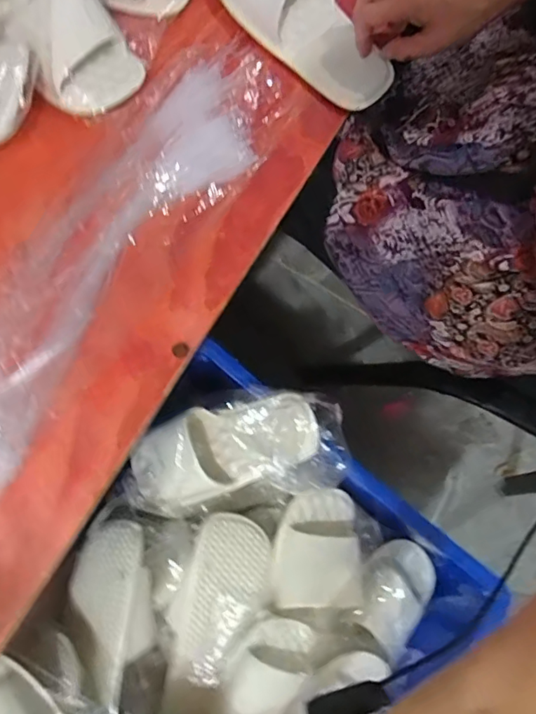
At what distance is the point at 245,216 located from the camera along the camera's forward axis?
51.8cm

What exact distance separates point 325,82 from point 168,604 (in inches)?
23.01

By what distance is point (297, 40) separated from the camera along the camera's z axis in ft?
1.792

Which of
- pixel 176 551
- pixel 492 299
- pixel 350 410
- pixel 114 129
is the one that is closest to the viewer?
pixel 492 299

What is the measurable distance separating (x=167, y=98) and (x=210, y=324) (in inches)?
9.38

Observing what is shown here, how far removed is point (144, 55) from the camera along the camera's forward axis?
517 mm

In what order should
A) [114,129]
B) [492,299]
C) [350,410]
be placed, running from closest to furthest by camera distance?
[492,299], [114,129], [350,410]

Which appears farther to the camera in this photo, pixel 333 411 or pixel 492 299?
pixel 333 411

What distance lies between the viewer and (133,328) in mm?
482

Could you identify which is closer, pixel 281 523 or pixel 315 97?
pixel 315 97

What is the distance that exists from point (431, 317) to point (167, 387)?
257 millimetres

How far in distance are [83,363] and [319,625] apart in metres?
0.416

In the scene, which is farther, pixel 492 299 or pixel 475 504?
pixel 475 504

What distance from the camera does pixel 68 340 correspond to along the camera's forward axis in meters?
0.467

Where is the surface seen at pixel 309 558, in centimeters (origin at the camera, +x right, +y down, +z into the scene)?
(4.6, 23.1, 60.2)

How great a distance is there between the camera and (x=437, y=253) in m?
0.489

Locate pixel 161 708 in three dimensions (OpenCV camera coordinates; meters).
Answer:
(-0.112, 0.365, 0.537)

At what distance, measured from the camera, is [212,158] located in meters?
0.509

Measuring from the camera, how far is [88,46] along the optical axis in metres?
0.493

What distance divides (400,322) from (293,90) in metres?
0.265

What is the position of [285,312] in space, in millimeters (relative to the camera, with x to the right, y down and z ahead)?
(35, -91, 1064)

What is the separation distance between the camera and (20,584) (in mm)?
436

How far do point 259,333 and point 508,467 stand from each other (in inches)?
21.55
